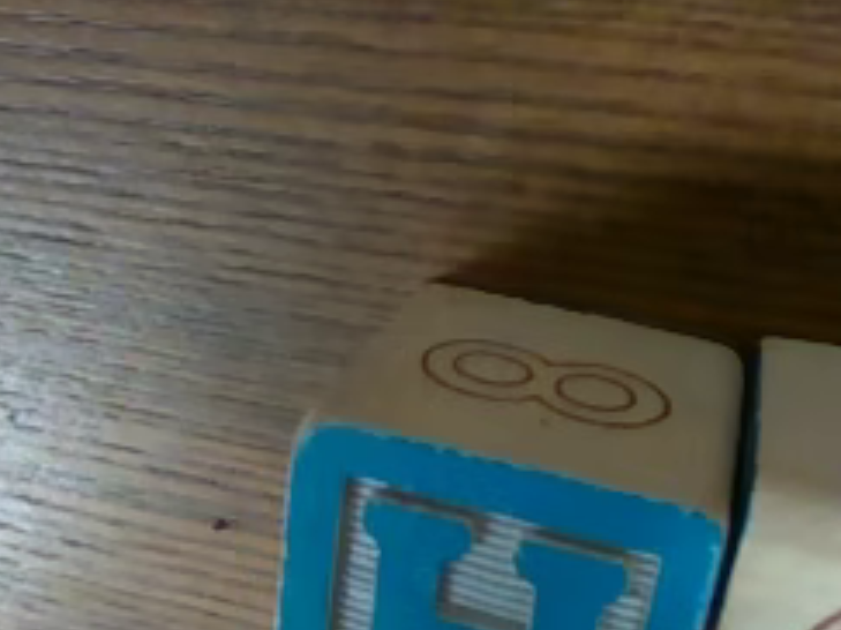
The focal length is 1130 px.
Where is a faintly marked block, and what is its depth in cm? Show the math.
Pixel: (520, 441)
Endpoints: (288, 497), (707, 602)
Span in pixels = sqrt((707 - 288)^2 + (602 - 497)^2) = 432 px
Actual span: about 3.0 cm
Depth = focal length * actual span / span in pixels = 1130 * 3.0 / 432 = 7.8 cm
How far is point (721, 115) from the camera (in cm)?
9.1
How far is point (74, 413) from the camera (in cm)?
12.3
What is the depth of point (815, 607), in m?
0.072
